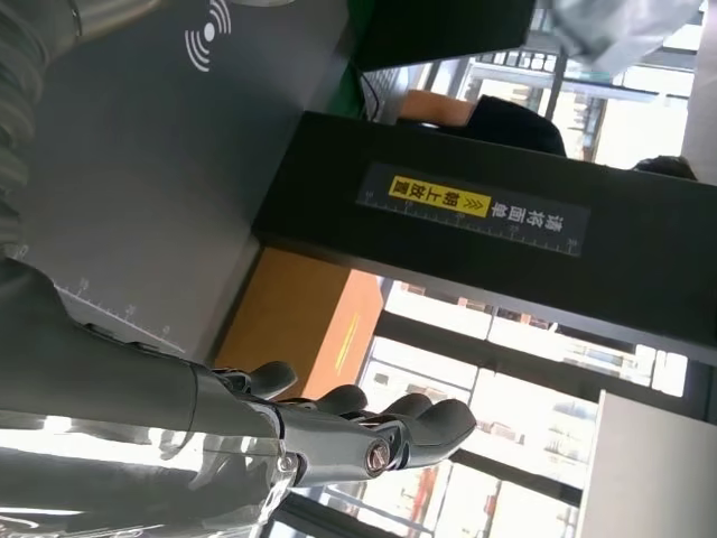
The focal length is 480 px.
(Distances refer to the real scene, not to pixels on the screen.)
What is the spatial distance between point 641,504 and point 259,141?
2.407 metres

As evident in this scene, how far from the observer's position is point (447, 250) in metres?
0.418

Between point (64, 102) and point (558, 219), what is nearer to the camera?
point (64, 102)

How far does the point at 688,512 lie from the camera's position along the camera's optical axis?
204.8 centimetres

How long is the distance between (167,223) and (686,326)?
390 mm

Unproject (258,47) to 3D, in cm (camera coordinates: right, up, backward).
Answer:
(-8.0, 17.7, -38.5)

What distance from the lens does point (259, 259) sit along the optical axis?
48.9cm

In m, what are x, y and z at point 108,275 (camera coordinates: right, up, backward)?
(-0.159, -0.004, -0.302)

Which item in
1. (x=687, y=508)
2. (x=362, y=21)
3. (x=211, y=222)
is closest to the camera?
(x=211, y=222)

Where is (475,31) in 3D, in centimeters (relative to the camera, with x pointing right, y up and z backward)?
(13.6, 27.6, -56.6)

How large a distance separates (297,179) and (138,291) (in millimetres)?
190

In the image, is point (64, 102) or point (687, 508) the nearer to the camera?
point (64, 102)

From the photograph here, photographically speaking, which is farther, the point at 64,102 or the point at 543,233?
the point at 543,233

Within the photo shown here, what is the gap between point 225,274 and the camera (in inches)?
17.21

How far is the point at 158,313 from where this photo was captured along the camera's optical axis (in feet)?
1.190

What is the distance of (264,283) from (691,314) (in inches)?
14.42

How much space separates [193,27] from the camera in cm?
31.0

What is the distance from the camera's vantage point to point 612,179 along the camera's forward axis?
0.410 metres

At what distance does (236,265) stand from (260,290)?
44mm

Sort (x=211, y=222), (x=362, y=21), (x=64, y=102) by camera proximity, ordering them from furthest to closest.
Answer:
(x=362, y=21), (x=211, y=222), (x=64, y=102)

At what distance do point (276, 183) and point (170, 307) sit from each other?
0.528ft

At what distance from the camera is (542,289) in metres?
0.396

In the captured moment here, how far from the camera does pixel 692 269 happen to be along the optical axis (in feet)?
1.232
